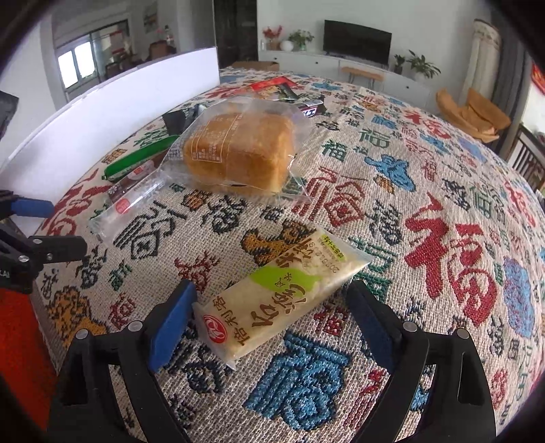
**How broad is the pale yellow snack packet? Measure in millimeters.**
32 mm

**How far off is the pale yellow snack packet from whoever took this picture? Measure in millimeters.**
95 mm

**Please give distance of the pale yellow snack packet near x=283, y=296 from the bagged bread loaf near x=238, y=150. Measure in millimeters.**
91 mm

